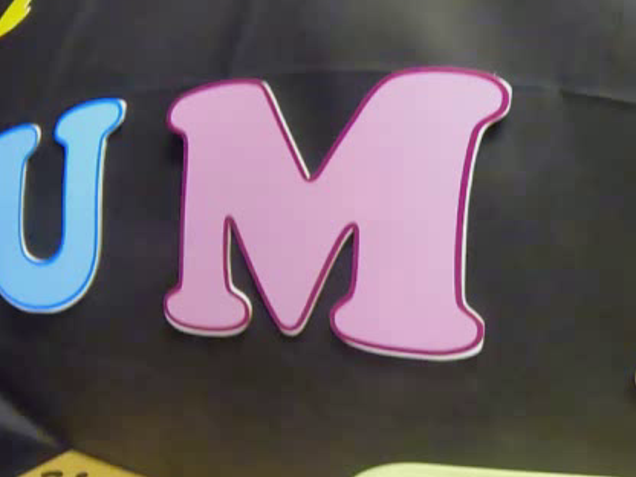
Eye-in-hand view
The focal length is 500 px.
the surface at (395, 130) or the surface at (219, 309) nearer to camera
surface at (395, 130)
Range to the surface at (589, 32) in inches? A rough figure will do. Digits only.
15
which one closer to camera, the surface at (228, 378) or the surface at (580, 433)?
surface at (580, 433)
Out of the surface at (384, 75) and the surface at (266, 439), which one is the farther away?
surface at (266, 439)
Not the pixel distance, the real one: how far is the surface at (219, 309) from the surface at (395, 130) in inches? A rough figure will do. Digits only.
11
